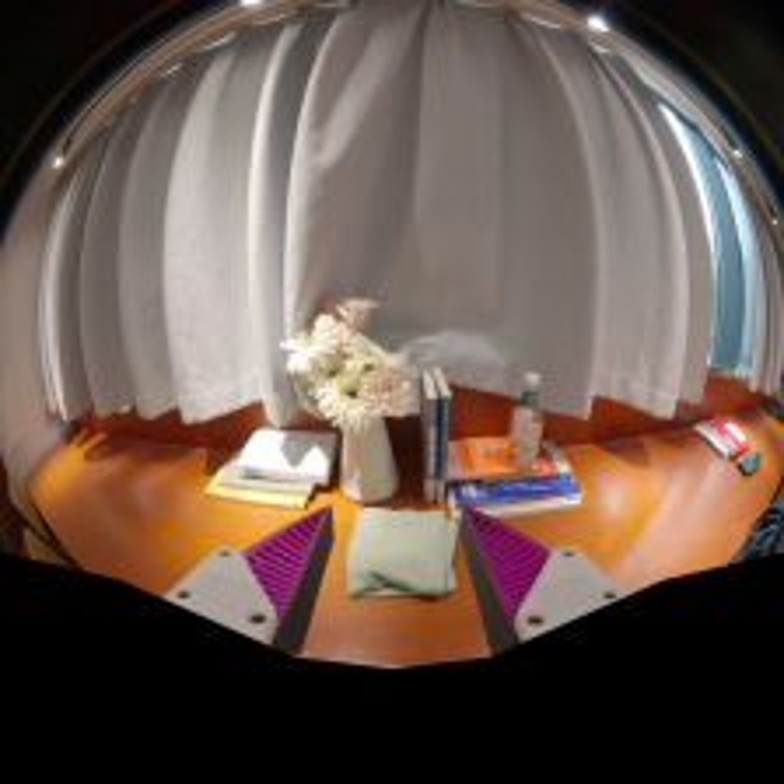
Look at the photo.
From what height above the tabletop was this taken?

It's 45.0 cm up.

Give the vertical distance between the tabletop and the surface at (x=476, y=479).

It's 3.3 cm up.

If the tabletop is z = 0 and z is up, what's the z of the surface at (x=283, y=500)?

It's 1.5 cm up.

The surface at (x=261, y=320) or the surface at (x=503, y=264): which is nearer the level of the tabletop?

It's the surface at (x=261, y=320).

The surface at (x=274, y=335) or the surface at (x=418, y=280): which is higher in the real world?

It's the surface at (x=418, y=280).

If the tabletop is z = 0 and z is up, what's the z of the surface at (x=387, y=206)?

Its height is 58.9 cm.

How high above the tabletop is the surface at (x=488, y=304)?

It's 37.1 cm up.

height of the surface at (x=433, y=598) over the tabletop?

Its height is 0.0 cm.

